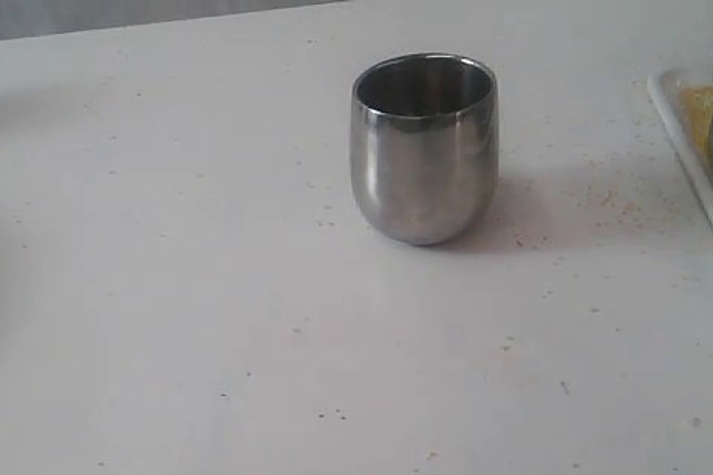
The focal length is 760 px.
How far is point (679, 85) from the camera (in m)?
0.463
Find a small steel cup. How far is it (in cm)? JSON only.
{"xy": [423, 138], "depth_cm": 33.6}
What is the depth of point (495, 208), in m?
0.407
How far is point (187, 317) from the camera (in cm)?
36.0
